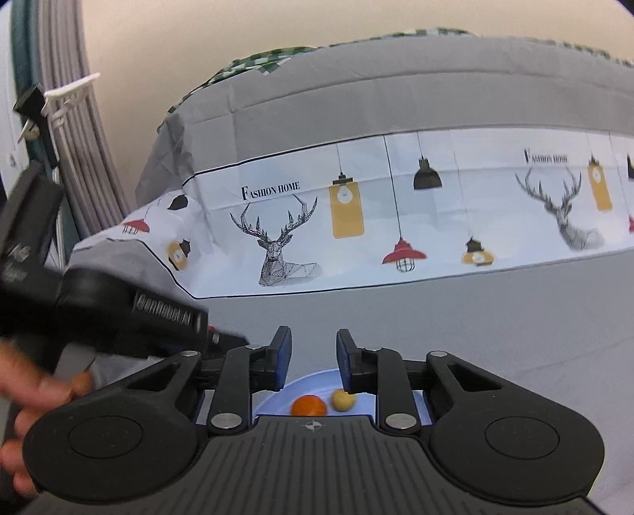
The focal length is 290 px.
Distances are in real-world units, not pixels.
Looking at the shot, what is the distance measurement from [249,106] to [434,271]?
1.681 ft

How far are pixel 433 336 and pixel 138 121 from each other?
1.057 meters

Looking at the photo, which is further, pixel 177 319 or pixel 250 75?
pixel 250 75

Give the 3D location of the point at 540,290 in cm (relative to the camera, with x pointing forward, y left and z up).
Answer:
(35.9, -35.0, -4.0)

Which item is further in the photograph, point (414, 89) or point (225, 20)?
point (225, 20)

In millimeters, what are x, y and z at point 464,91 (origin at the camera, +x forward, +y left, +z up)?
(478, -309, 360)

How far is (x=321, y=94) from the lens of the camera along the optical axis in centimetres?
54.3

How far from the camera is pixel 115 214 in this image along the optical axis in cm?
88.8

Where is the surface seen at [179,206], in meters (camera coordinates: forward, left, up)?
(0.637, 0.320, 0.139)

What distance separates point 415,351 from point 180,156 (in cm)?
65.8

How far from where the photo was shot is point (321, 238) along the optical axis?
577 mm

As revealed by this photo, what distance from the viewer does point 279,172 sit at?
0.597m

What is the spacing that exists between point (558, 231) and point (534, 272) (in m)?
0.150

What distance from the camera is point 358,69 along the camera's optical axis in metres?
0.517

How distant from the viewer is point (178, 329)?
5.73 inches

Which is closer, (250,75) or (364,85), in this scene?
(364,85)

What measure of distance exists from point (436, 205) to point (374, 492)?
55.6cm

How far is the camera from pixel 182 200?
0.648 m

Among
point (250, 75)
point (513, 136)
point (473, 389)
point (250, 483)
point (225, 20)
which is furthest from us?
point (225, 20)

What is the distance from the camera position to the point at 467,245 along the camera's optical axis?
494 millimetres

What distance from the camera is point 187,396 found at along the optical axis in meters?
0.070

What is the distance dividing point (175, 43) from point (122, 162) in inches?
18.32

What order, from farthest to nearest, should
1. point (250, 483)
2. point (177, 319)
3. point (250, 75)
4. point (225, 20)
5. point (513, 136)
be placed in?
point (225, 20), point (250, 75), point (513, 136), point (177, 319), point (250, 483)
